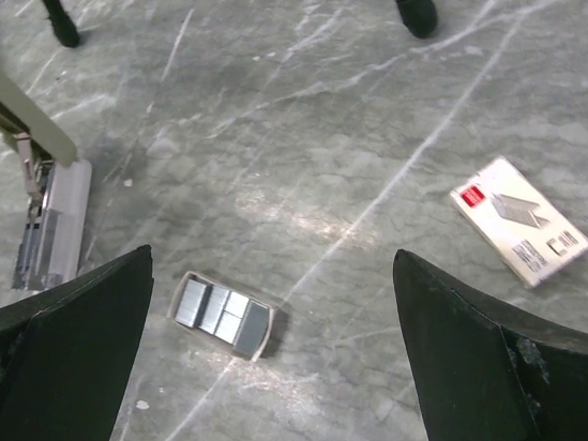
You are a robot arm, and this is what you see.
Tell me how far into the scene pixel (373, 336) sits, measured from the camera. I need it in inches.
Close to 8.5 inches.
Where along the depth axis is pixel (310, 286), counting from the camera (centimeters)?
Around 23.1 centimeters.
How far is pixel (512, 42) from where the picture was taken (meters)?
The camera is 0.223 meters from pixel (512, 42).
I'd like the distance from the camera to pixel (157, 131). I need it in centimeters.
About 28.9 centimeters.
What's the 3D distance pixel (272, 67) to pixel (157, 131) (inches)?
Approximately 3.6 inches.
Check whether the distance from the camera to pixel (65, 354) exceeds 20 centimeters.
No.
